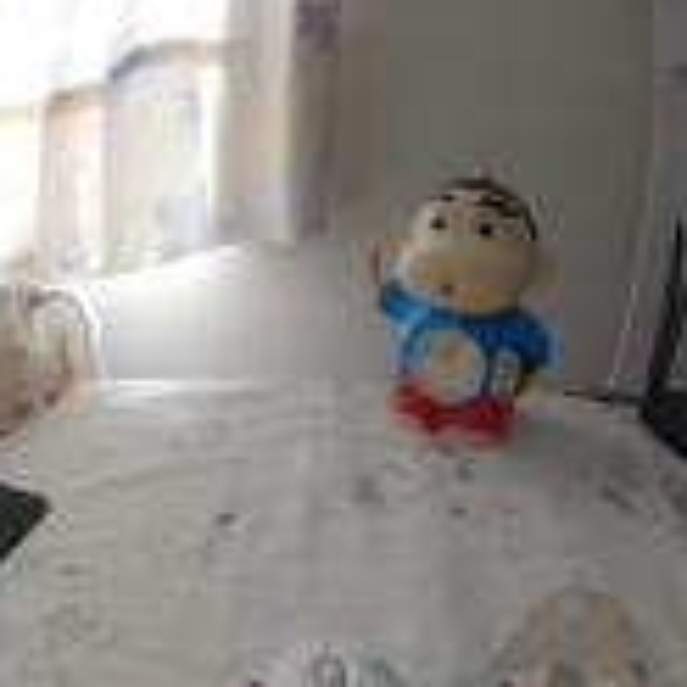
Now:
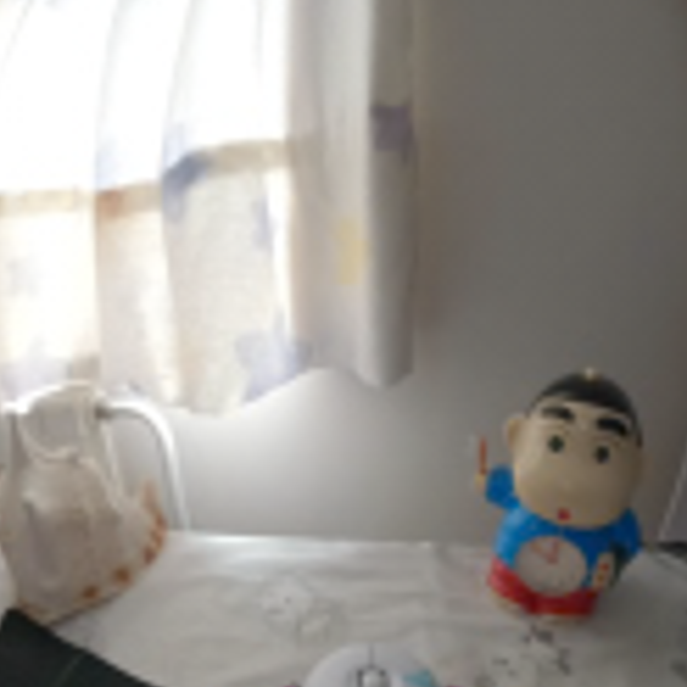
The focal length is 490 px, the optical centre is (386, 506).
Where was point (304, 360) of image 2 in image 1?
[225, 233]
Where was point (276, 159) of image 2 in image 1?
[211, 56]
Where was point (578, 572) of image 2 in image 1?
[477, 374]
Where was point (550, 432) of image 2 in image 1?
[432, 216]
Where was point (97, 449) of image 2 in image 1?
[27, 336]
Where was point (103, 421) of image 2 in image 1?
[35, 308]
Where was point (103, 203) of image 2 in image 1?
[53, 103]
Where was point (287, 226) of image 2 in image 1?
[216, 111]
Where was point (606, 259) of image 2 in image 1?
[527, 138]
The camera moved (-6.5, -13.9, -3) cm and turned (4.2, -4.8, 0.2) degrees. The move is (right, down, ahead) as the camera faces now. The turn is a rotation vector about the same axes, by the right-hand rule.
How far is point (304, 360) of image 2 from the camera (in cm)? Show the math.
Match in image 1: (225, 233)
Lens distortion: too large to triangulate
Depth by eye ≈ 65.7 cm
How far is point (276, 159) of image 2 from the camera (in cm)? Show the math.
Match in image 1: (211, 56)
Lens distortion: too large to triangulate
Depth by eye ≈ 48.8 cm
